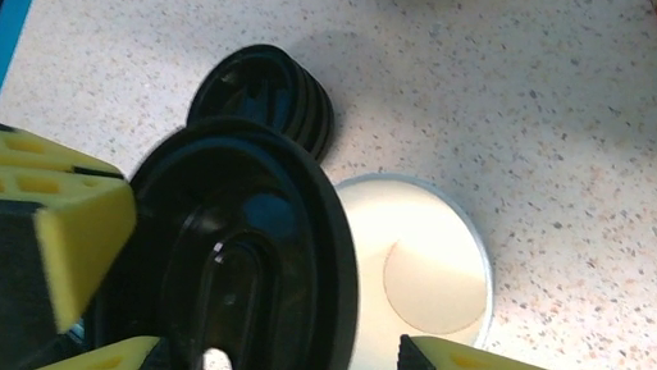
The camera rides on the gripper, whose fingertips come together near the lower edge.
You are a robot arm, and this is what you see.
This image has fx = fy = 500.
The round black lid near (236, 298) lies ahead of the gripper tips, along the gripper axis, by 3.8 cm.
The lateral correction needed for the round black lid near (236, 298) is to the left.
